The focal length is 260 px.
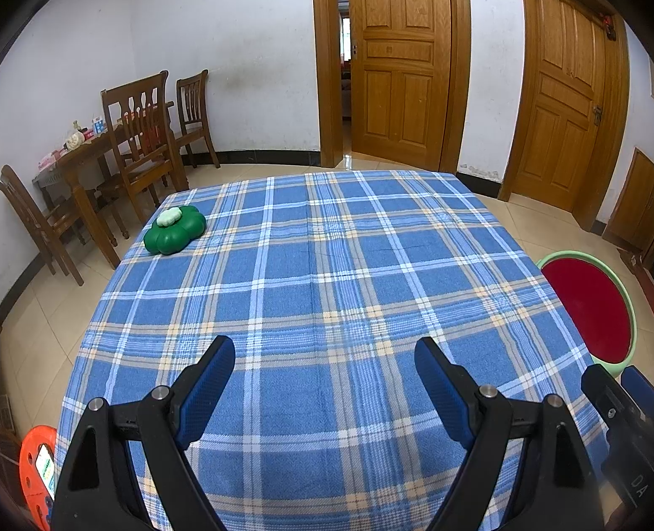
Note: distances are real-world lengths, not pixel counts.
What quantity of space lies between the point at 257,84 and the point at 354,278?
6.373 feet

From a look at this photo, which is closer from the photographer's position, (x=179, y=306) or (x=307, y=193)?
(x=179, y=306)

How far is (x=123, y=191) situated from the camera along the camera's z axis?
3.242ft

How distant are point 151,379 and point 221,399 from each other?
74 millimetres

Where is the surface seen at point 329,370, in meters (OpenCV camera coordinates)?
(0.002, 0.079, 0.183)

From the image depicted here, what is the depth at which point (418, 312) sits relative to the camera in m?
0.218

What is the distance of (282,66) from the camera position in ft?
4.560

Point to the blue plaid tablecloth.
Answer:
(321, 264)

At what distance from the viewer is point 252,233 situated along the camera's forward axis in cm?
31.6

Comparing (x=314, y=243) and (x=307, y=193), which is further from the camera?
(x=307, y=193)

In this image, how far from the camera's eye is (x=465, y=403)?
0.063 m

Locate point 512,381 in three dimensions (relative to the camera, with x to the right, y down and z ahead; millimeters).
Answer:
(152, 94, 155)

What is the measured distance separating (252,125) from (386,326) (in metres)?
2.065

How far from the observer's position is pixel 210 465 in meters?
0.125

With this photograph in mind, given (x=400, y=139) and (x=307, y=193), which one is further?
(x=400, y=139)

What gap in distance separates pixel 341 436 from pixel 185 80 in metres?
2.533

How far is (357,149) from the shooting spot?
80.57 inches

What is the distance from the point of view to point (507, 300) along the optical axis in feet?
0.706

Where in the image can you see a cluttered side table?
(82, 155)
